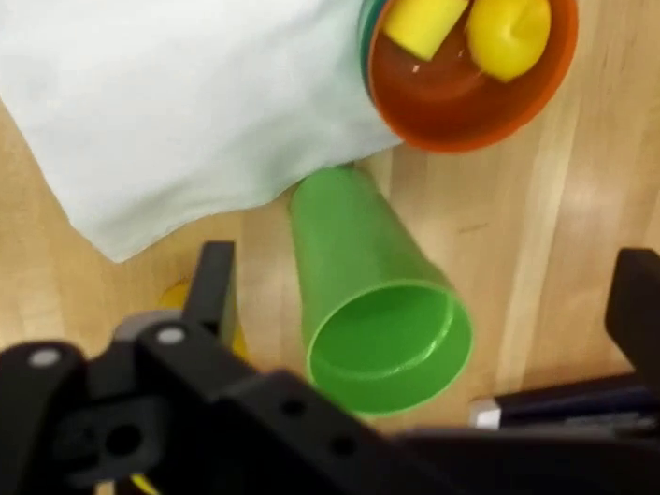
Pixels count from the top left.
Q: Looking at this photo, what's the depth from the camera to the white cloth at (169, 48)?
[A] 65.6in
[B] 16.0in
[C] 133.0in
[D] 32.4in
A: B
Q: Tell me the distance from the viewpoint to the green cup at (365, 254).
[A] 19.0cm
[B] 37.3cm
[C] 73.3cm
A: B
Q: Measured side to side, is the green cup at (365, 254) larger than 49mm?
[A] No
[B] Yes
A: B
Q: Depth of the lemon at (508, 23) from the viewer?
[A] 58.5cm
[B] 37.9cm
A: B
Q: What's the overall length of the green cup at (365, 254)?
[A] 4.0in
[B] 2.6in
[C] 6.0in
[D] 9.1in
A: C
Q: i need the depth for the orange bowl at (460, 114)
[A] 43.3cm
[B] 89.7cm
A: A
